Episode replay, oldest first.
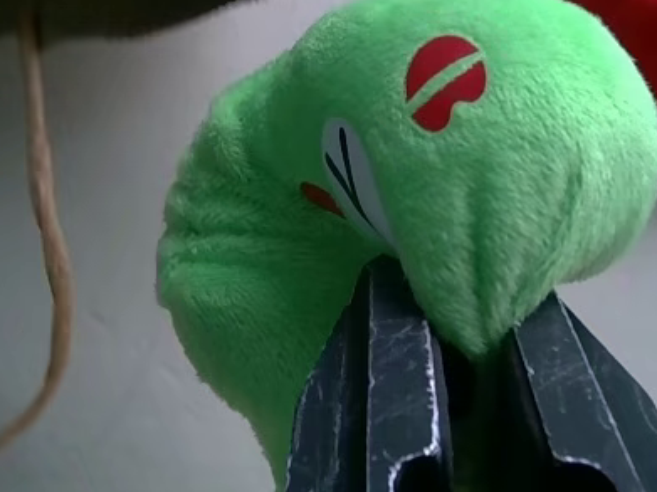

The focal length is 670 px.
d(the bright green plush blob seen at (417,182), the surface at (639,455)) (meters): 0.037
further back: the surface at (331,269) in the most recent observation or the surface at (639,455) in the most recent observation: surface at (331,269) in the most recent observation
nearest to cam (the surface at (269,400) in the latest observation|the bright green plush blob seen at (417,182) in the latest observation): bright green plush blob seen at (417,182) in the latest observation
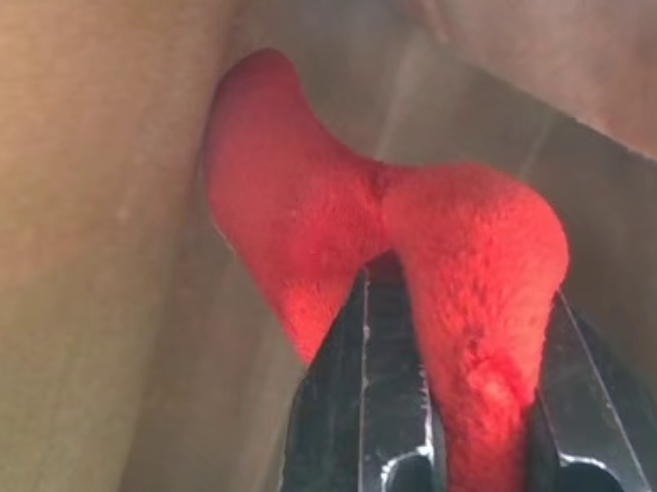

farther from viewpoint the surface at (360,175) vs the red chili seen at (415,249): surface at (360,175)
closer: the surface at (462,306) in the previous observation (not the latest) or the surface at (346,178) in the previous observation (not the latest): surface at (462,306) in the previous observation (not the latest)
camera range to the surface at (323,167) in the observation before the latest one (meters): 0.099
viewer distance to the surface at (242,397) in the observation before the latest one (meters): 0.108
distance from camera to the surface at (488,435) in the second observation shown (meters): 0.064
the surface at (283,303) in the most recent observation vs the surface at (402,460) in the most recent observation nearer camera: surface at (402,460) in the most recent observation
